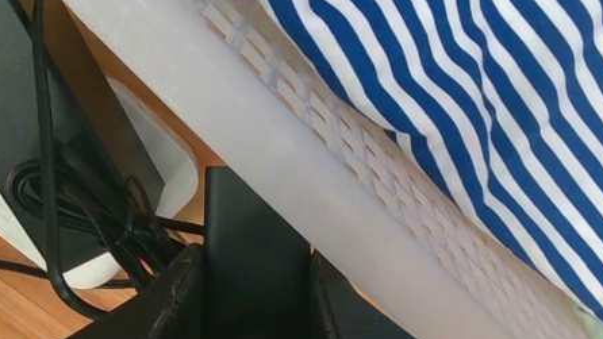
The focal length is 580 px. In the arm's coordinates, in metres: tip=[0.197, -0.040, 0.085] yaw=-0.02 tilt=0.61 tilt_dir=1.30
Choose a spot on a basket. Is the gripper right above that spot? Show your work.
Basket: at (196, 41)
Going straight down, the gripper lands at: (258, 256)
Gap right in the image ≈ -0.014 m
Gap up in the image ≈ 0.055 m
Image right, in the arm's axes = (cos(yaw), sin(yaw)) = (cos(-0.02), sin(-0.02)) = (1.000, -0.020)
Image up, in the arm's axes = (-sin(yaw), cos(yaw)) = (0.020, 1.000)
Move = gap right · image right + gap up · image up = -0.014 · (1.000, -0.020) + 0.055 · (0.020, 1.000) = (-0.013, 0.055) m
Goal = tip + move = (0.197, -0.040) + (-0.013, 0.055) = (0.184, 0.015) m
Length of the move = √((-0.013)² + 0.055²) = 0.057 m
Lined up (within 0.02 m)? 0.057 ≥ 0.02, so no
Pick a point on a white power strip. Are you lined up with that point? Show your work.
White power strip: at (169, 153)
Going straight down, the gripper lands at: (258, 256)
Gap right in the image ≈ -0.022 m
Gap up in the image ≈ 0.015 m
Image right, in the arm's axes = (cos(yaw), sin(yaw)) = (cos(-0.02), sin(-0.02)) = (1.000, -0.020)
Image up, in the arm's axes = (-sin(yaw), cos(yaw)) = (0.020, 1.000)
Move = gap right · image right + gap up · image up = -0.022 · (1.000, -0.020) + 0.015 · (0.020, 1.000) = (-0.022, 0.015) m
Goal = tip + move = (0.197, -0.040) + (-0.022, 0.015) = (0.175, -0.025) m
Length of the move = √((-0.022)² + 0.015²) = 0.027 m
Lined up (within 0.02 m)? 0.027 ≥ 0.02, so no
